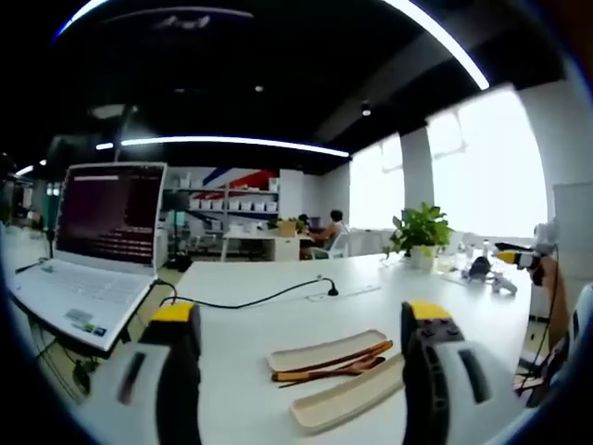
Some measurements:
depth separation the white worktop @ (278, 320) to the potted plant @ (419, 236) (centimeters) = 49.2
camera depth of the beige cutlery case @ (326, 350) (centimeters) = 30.1
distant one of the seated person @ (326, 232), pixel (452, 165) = seated person @ (326, 232)
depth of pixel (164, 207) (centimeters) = 299.5
